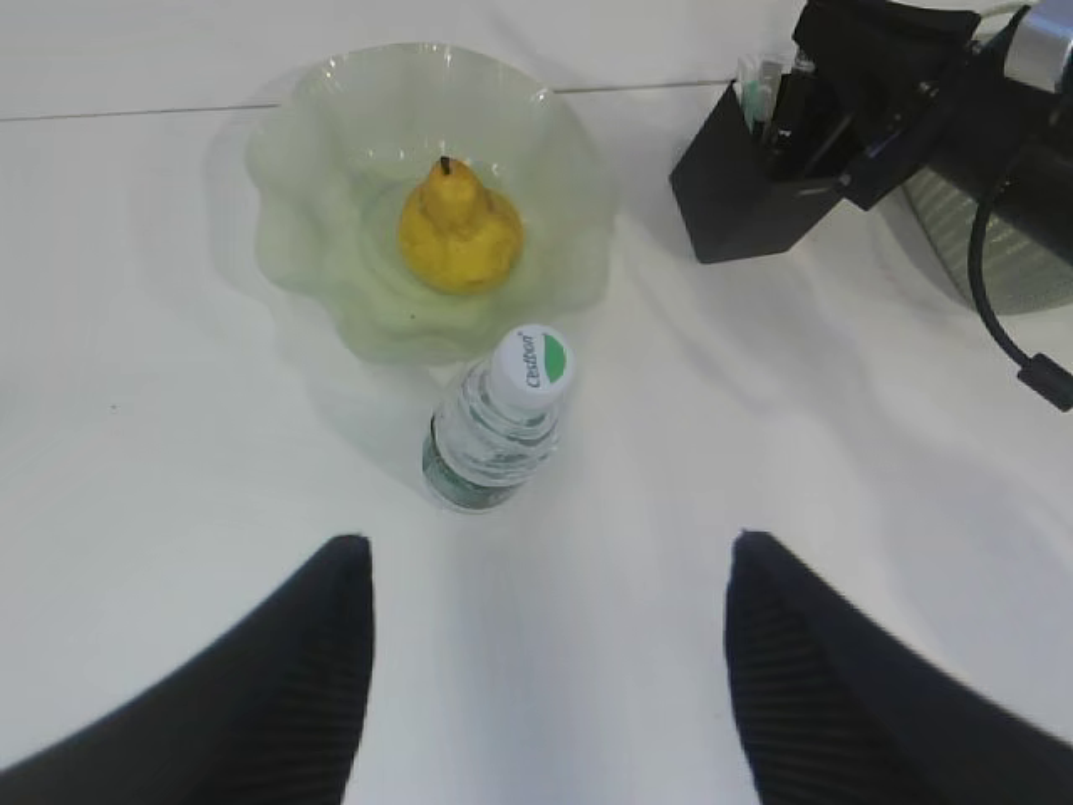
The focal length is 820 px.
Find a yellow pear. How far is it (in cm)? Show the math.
Pixel: (460, 230)
Endpoints: (410, 194), (506, 275)
Size in pixels = sqrt((506 - 410)^2 + (275 - 194)^2) = 126 px
True size: about 7.3 cm
Distance = focal length * true size / size in pixels = 820 * 7.3 / 126 = 47.5 cm
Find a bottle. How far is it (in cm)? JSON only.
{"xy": [493, 431], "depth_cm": 35.6}
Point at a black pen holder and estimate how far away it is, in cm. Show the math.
Pixel: (740, 213)
Endpoints: (688, 150), (795, 241)
Size in pixels = sqrt((795 - 688)^2 + (241 - 150)^2) = 140 px
True size: about 9.7 cm
Distance = focal length * true size / size in pixels = 820 * 9.7 / 140 = 56.8 cm
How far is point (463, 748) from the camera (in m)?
0.434
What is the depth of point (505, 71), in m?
0.526
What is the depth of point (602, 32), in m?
0.631
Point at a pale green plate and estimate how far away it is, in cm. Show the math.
Pixel: (337, 158)
Endpoints: (258, 221), (610, 182)
Size in pixels = sqrt((610 - 258)^2 + (221 - 182)^2) = 354 px
True size: about 20.9 cm
Distance = focal length * true size / size in pixels = 820 * 20.9 / 354 = 48.4 cm
